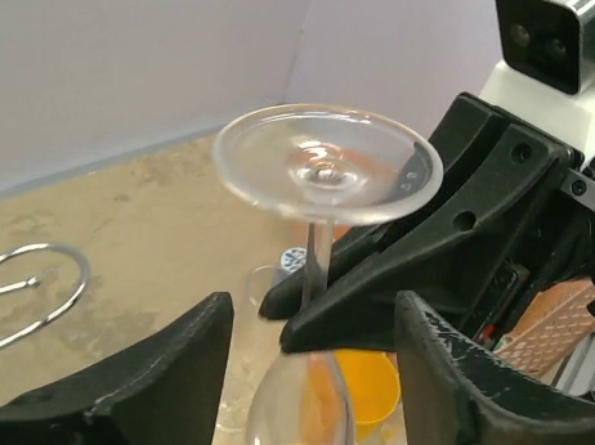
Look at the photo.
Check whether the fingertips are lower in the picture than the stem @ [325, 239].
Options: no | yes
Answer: yes
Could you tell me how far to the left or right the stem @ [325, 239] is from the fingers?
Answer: right: 0.1 inches
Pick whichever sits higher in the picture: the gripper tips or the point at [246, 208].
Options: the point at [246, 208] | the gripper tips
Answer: the point at [246, 208]
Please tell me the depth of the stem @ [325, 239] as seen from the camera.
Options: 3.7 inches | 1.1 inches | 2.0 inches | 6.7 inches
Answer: 6.7 inches
